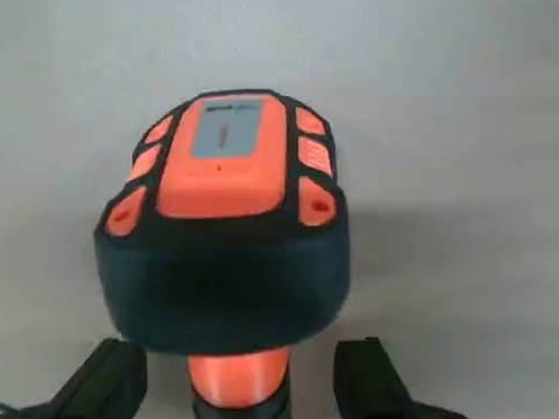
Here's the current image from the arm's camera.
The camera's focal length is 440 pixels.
What is the depth value of the spot at pixel (485, 358)?
Answer:
8.1 inches
Of the spot at pixel (204, 46) and the spot at pixel (264, 251), is the latter farther from the camera? True or false?
Answer:
false
What's the distance to the spot at pixel (144, 406) from the camera position?
Answer:
8.2 inches
The spot at pixel (41, 208) is less than 3 inches from camera, true? True or false?
Answer:
false
